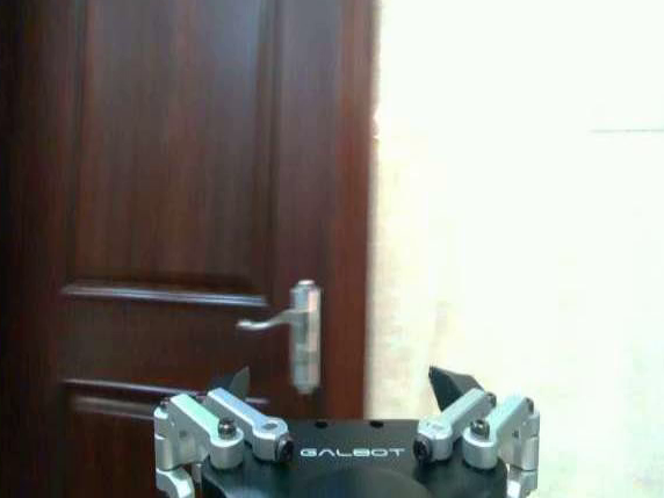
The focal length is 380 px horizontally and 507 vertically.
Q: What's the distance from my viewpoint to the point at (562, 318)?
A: It's about 526 millimetres away.
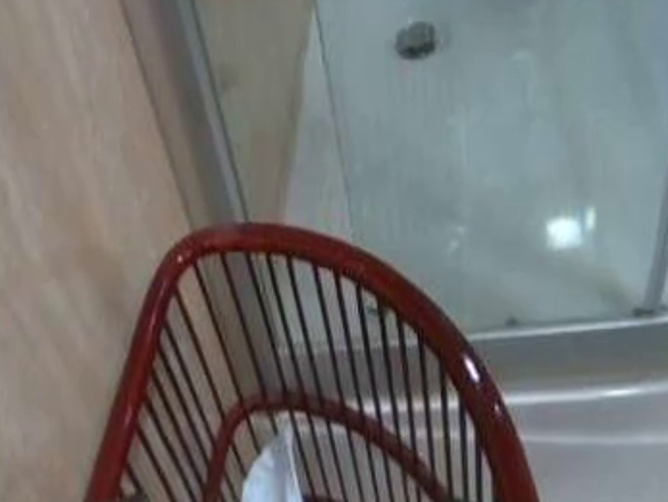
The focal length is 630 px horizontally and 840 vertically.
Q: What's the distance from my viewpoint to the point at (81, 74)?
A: It's about 375 millimetres away.
